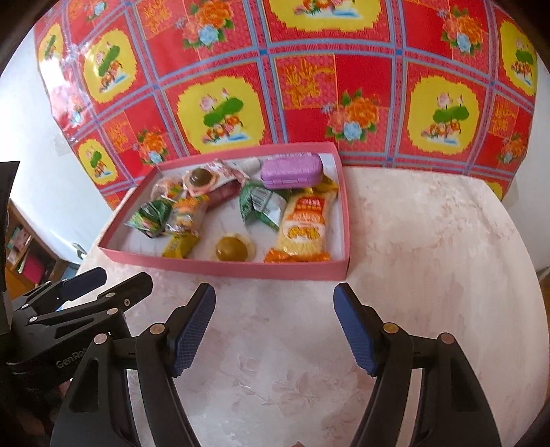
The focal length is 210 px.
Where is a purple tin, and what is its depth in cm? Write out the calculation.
Location: (300, 170)
Opposite edges: (260, 173), (323, 169)
Apparent size = sqrt((323 - 260)^2 + (173 - 169)^2) = 63 px
Physical size: about 5.6 cm
Distance from the camera = focal length * physical size / apparent size = 210 * 5.6 / 63 = 18.7 cm
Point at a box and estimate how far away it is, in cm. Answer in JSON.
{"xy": [124, 244], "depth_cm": 23.0}
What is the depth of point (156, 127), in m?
0.242
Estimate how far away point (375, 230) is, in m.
0.184
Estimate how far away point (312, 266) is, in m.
0.142
